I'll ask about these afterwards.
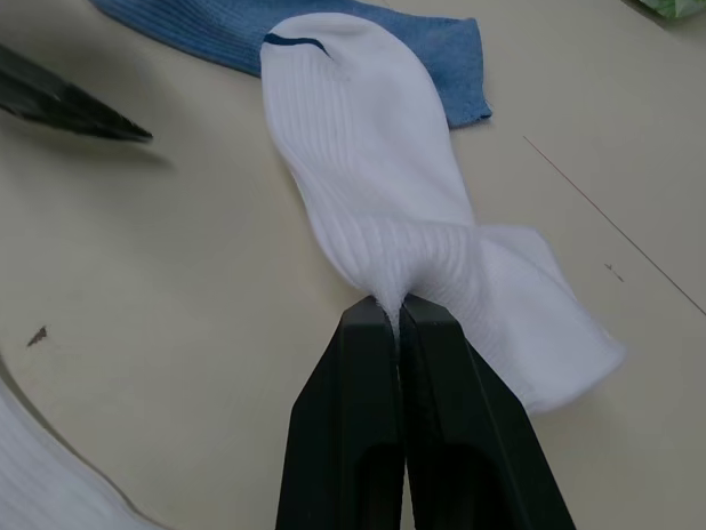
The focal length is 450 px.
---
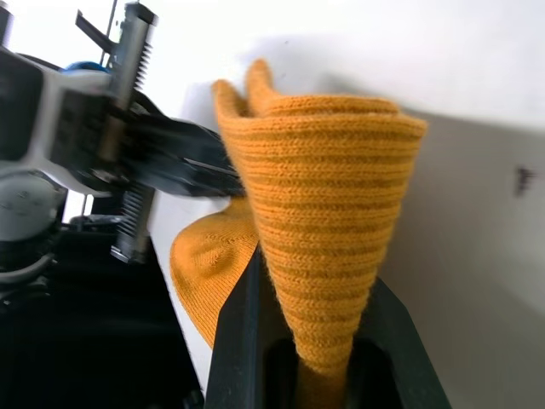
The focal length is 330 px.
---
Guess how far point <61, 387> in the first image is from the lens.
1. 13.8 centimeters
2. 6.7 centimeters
1
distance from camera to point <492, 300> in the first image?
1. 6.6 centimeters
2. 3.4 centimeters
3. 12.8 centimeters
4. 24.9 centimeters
3
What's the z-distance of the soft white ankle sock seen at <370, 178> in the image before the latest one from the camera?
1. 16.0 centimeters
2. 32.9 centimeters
1
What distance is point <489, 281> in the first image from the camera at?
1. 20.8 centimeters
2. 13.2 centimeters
2
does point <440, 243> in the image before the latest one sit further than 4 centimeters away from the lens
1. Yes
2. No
1
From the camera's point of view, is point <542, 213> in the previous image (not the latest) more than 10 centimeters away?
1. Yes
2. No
1
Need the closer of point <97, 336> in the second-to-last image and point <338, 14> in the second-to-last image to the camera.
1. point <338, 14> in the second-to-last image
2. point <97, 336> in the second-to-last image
2
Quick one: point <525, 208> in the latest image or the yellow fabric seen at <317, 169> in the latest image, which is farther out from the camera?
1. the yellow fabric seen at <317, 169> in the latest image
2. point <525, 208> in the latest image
2
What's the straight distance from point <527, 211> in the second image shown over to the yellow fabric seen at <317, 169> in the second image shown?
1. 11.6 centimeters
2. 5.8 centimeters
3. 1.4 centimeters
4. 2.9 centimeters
2
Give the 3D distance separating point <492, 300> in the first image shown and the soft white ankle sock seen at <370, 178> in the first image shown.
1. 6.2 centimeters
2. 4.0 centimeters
1
